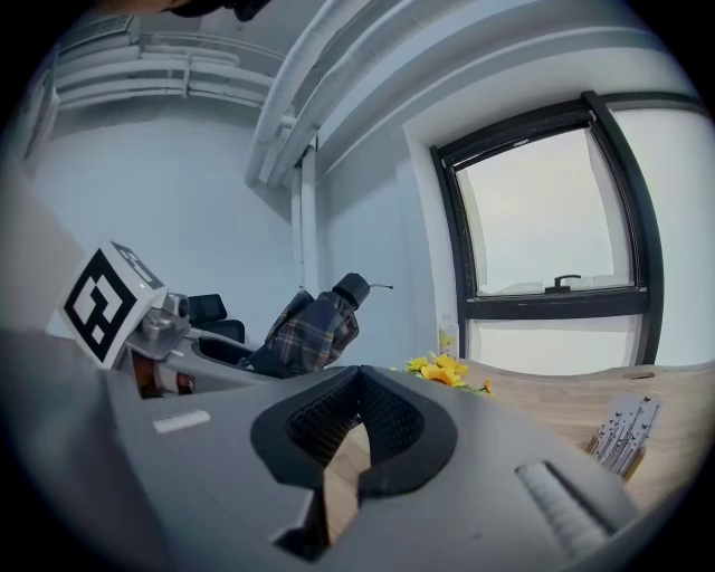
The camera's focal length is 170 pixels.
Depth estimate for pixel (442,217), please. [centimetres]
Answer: It's roughly 73 cm from the lens.
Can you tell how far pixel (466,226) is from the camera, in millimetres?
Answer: Maybe 734 mm.
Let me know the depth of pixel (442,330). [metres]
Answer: It's 0.53 m away.
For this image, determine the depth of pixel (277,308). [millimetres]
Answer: Its depth is about 1244 mm.
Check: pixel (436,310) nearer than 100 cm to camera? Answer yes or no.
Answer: yes
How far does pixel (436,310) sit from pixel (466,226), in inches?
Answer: It's about 19 in.
